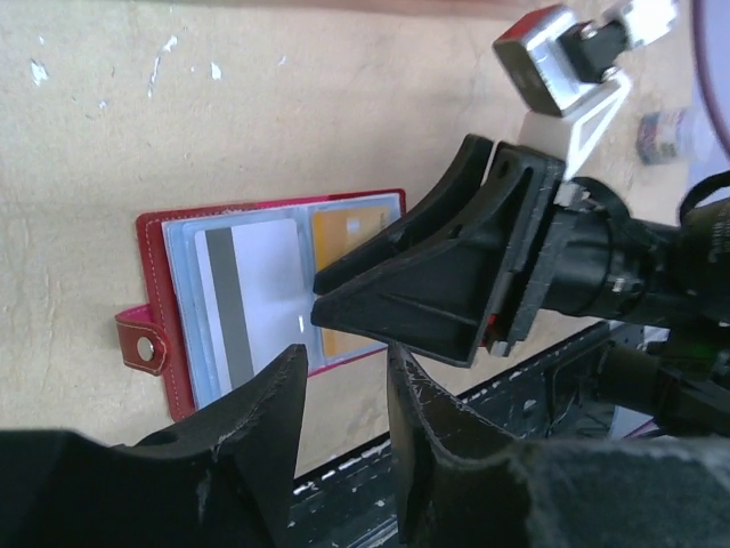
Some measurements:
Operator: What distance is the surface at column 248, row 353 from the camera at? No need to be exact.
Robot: 23 cm
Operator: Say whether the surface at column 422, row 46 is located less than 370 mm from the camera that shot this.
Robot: yes
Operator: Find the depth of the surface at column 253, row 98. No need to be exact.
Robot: 22 cm
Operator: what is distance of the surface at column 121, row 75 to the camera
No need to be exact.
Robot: 19 cm
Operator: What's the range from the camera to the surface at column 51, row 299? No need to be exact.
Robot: 18 cm
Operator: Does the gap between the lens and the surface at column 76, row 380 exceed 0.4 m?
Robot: no
